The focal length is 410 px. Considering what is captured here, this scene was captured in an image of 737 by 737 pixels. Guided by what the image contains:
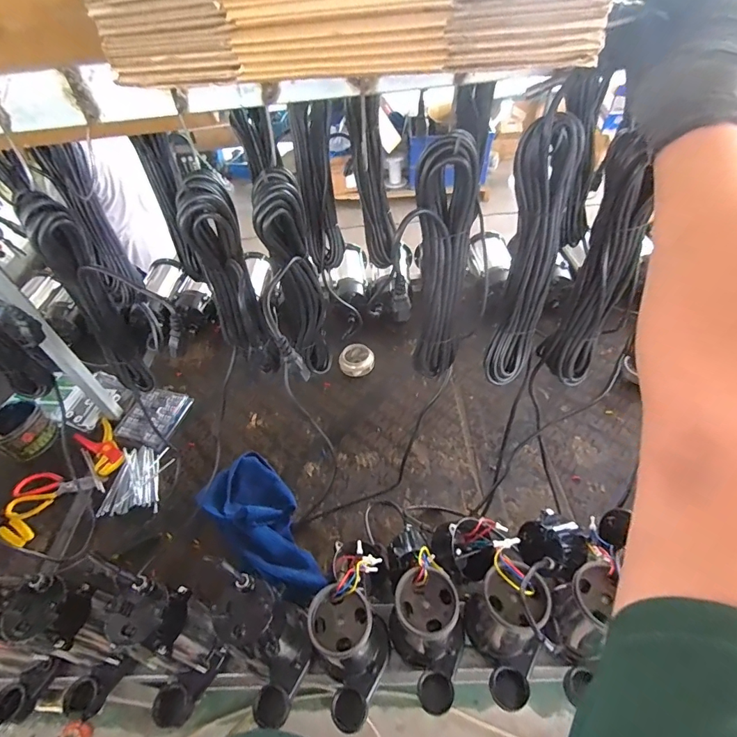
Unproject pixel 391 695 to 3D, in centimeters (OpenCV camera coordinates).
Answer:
(6.9, 99.5, 128.1)

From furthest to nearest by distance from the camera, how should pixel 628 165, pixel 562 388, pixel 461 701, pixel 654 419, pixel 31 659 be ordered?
pixel 461 701
pixel 562 388
pixel 31 659
pixel 628 165
pixel 654 419

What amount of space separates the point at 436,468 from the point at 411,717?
0.863 m

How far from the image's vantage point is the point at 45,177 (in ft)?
2.454

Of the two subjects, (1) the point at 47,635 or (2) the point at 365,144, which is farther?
(2) the point at 365,144

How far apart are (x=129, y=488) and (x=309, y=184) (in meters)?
0.782

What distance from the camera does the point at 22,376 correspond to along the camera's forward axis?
26.90 inches

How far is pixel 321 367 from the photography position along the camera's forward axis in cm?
70.8

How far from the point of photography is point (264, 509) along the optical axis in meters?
0.863

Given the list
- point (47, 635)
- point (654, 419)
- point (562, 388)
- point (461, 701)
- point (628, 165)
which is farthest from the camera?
point (461, 701)

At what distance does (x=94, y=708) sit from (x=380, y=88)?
982 millimetres

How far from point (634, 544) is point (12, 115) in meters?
0.695

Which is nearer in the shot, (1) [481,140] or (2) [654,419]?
(2) [654,419]

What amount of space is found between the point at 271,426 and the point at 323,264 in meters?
0.436

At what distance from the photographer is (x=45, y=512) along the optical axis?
91.9 centimetres

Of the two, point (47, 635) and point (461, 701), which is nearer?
point (47, 635)

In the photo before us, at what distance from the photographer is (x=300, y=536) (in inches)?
33.34

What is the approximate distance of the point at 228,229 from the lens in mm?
504

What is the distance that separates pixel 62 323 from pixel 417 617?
1292 millimetres

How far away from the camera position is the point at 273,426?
3.471 feet

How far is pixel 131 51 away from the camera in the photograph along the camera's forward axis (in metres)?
0.326

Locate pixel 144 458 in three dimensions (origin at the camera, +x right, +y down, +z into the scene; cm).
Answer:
(-54.2, 21.8, 98.8)

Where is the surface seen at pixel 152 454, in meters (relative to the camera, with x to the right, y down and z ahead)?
(-0.528, 0.209, 1.002)
